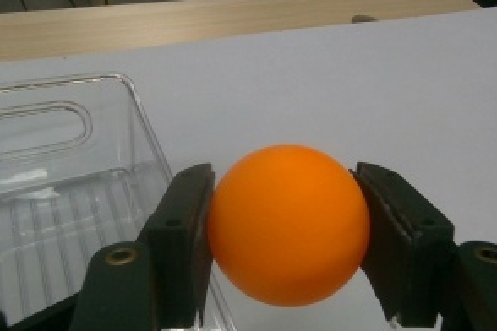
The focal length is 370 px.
Question: Looking at the picture, what's the actual width of the orange ball? No need to be exact. Write numbers in words.
Answer: three centimetres

